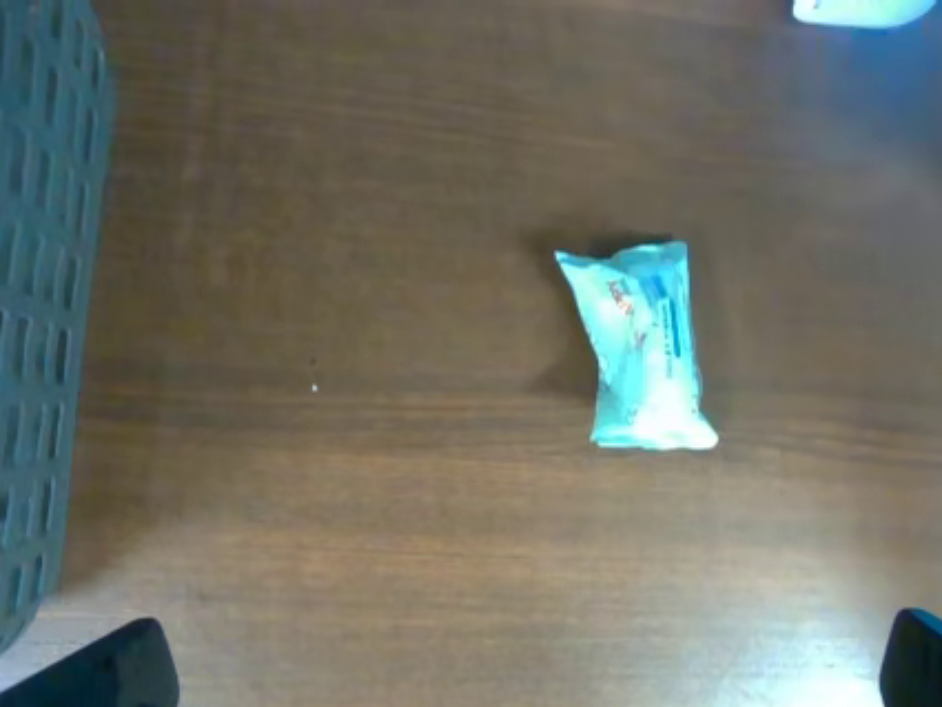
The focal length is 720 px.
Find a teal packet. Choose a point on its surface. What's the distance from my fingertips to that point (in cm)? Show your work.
Where the fingertips would meet: at (528, 655), depth: about 9.5 cm
Teal packet: at (628, 287), depth: about 39.9 cm
Ahead = object depth - fingertip depth = 39.9 - 9.5 = 30.4 cm
Right of the fingertips: about 5.2 cm
Down from the fingertips: about -9.7 cm
Straight-line distance = sqrt(ahead^2 + right^2 + down^2) = sqrt(30.4^2 + 5.2^2 + (-9.7)^2) = 32.3 cm
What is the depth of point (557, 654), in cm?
42.7
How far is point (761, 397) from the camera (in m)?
0.45
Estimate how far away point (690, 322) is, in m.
0.45
